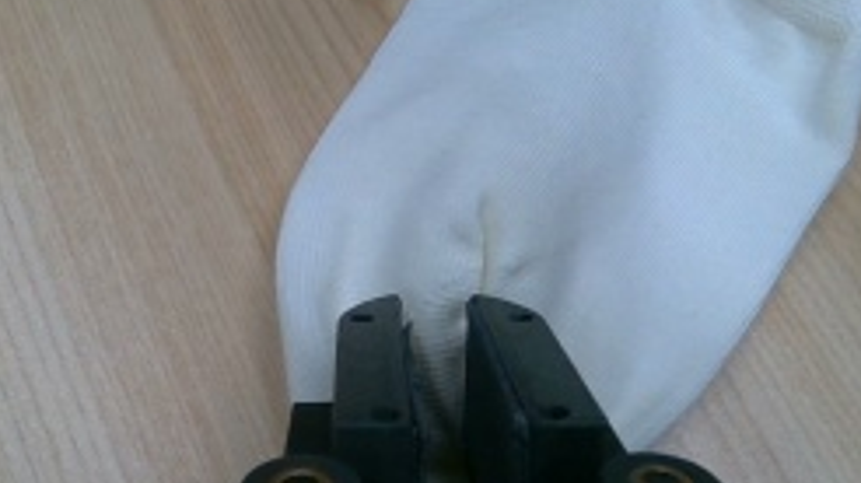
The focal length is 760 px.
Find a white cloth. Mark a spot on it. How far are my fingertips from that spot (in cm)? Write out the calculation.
Where the fingertips would meet: pixel (429, 352), depth ~ 11.2 cm
White cloth: pixel (579, 159), depth ~ 11.1 cm
Ahead = object depth - fingertip depth = 11.1 - 11.2 = -0.1 cm
Right of the fingertips ~ 2.2 cm
Down from the fingertips ~ -2.8 cm
Total distance = sqrt(ahead**2 + right**2 + down**2) = sqrt((-0.1)**2 + 2.2**2 + (-2.8)**2) = 3.6 cm
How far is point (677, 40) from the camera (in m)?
0.132
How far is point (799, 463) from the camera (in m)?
0.116
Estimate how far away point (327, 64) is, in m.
0.136
